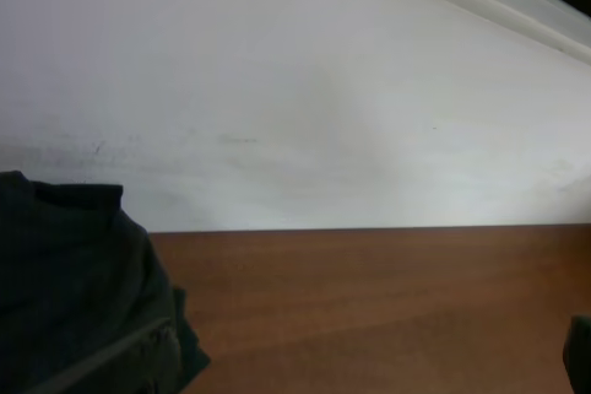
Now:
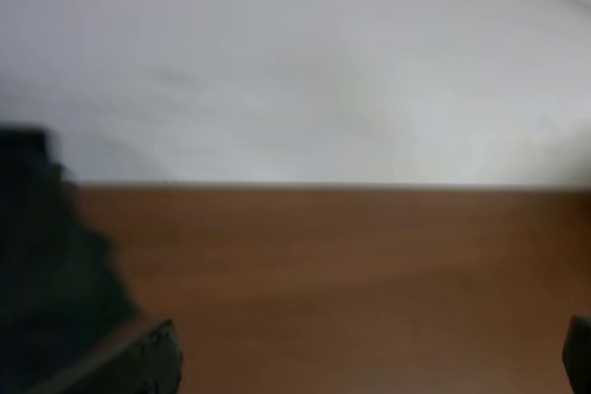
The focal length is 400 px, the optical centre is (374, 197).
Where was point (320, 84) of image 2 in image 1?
[363, 142]
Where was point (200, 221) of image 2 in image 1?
[246, 266]
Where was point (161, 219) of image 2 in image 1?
[211, 265]
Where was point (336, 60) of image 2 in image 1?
[379, 122]
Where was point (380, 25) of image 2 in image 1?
[421, 92]
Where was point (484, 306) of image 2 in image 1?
[507, 341]
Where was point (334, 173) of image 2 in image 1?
[364, 217]
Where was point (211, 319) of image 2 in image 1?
[260, 361]
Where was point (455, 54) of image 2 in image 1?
[483, 113]
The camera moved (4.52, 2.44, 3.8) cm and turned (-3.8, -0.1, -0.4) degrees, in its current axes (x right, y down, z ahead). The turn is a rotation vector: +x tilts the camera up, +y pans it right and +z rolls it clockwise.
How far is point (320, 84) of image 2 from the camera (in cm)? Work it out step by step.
Same point in image 1: (363, 142)
Lens distortion: small
Without the rotation = (363, 142) rotated by (3.8, 0.1, 0.4) degrees = (364, 115)
Shift in x = 364 − 320 = 44 px
Pixels from centre = 364 − 374 = -10 px
Depth = (focal length × move right − pixels from centre × move ahead) ÷ shift = (400 × 4.52 − (-10) × 3.8) ÷ 44 = (1808 − (-38)) ÷ 44 = 1846 ÷ 44 = 42.0 cm
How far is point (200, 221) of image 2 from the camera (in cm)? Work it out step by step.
Same point in image 1: (246, 266)
Lens distortion: small
Without the rotation = (246, 266) rotated by (3.8, 0.1, 0.4) degrees = (248, 238)
Shift in x = 248 − 200 = 48 px
Pixels from centre = 248 − 374 = -126 px
Depth = (focal length × move right − pixels from centre × move ahead) ÷ shift = (400 × 4.52 − (-126) × 3.8) ÷ 48 = (1808 − (-478.8)) ÷ 48 = 2286.8 ÷ 48 = 47.6 cm
